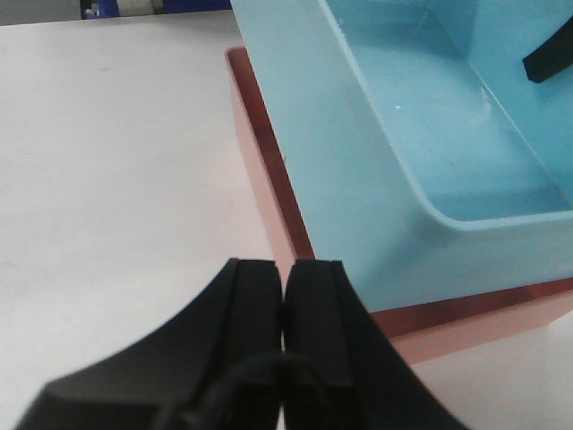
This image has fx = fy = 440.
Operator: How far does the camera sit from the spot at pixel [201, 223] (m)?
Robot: 0.416 m
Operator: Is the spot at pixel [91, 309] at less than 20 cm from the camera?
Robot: no
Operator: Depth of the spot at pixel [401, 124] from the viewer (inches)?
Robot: 12.4 in
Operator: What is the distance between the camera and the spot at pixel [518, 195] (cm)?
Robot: 30.0 cm
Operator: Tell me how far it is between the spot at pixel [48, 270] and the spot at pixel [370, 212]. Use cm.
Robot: 31.3 cm
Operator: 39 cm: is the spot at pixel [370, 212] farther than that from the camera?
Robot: no
